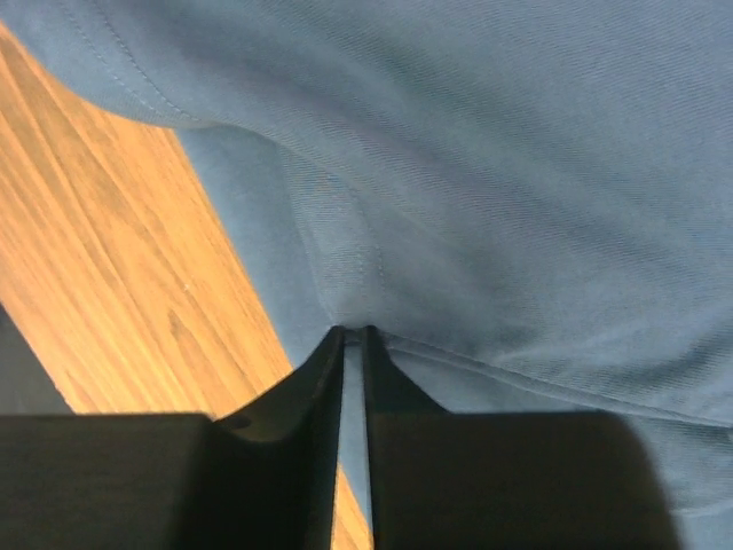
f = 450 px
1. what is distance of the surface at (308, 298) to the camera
154 millimeters
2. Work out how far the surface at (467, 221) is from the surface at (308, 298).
63 millimeters
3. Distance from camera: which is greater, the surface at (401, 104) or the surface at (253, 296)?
the surface at (253, 296)
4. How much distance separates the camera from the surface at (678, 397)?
111 millimeters
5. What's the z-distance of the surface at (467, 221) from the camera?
117 millimeters
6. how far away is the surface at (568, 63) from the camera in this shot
98 millimeters
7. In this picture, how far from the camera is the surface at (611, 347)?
115 millimeters
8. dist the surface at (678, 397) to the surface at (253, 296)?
134 millimeters
